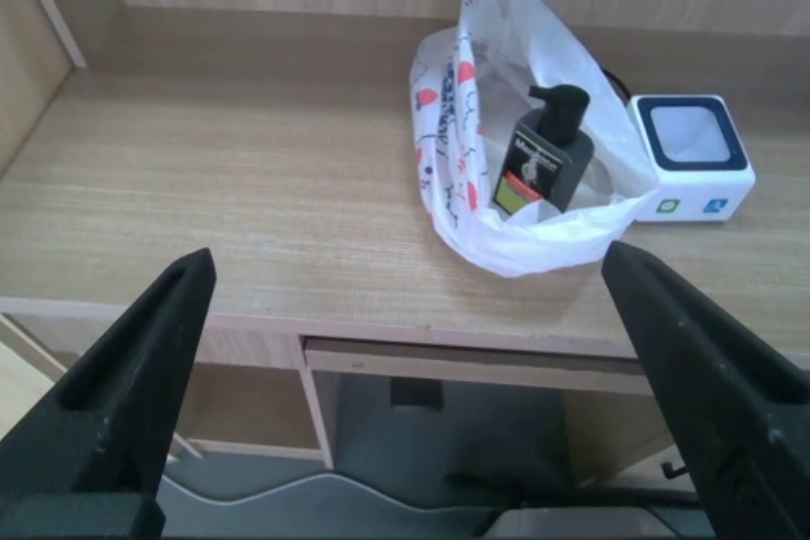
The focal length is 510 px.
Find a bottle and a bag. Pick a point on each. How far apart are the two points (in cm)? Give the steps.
Bottle: at (551, 150), depth ≈ 38.7 cm
Bag: at (510, 48), depth ≈ 52.6 cm
Gap in the image plane ≈ 14.5 cm
Depth gap = 52.6 - 38.7 = 13.9 cm
Distance = sqrt(gap in the image plane^2 + depth gap^2) = sqrt(14.5^2 + 13.9^2) = 20.1 cm
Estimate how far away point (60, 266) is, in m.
0.432
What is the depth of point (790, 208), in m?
0.483
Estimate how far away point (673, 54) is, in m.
0.611
